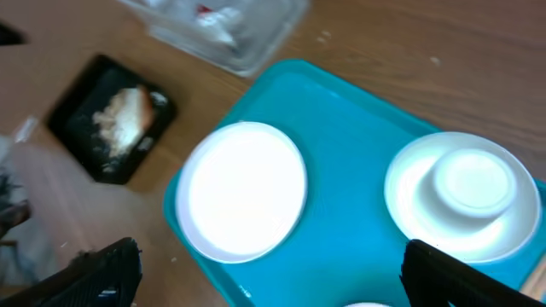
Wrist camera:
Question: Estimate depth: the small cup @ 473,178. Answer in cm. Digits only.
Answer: 21.2

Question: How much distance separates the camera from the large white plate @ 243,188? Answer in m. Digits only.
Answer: 0.374

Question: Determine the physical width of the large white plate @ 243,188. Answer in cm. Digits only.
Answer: 18.6

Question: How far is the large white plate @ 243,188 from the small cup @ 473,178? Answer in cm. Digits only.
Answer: 25.4

